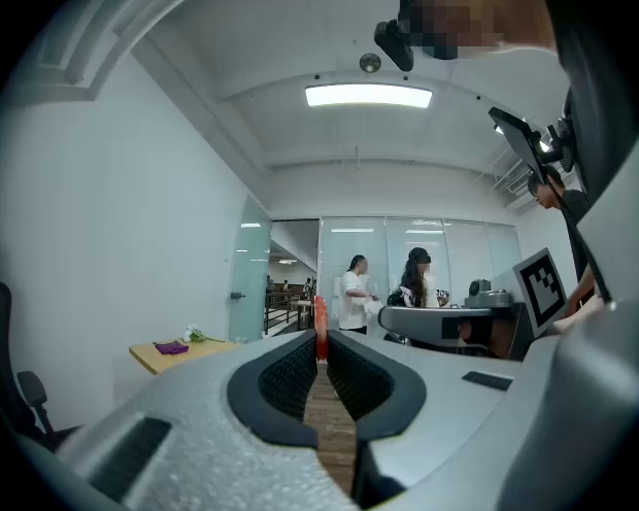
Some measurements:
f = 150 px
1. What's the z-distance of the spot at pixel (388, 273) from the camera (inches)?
90
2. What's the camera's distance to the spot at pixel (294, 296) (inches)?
177
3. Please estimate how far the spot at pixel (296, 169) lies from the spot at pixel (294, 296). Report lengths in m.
3.38
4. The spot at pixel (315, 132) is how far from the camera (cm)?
208
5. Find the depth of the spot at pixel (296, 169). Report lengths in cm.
289
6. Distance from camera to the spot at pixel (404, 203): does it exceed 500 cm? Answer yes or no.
No.
